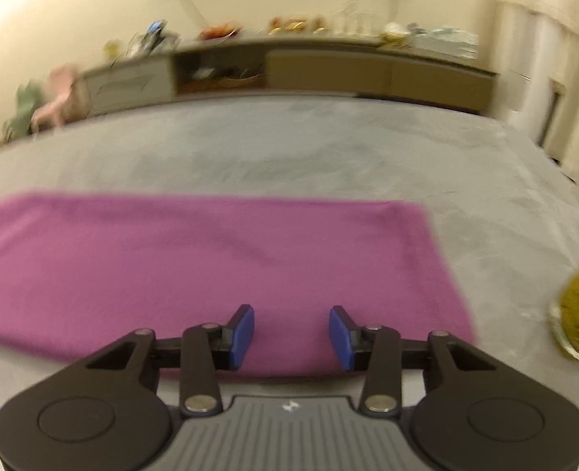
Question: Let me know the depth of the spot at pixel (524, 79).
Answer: It's about 105.6 cm away.

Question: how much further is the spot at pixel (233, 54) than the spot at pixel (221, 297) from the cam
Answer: Estimated 134.7 cm.

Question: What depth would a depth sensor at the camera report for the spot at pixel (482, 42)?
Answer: Somewhere near 129.7 cm.

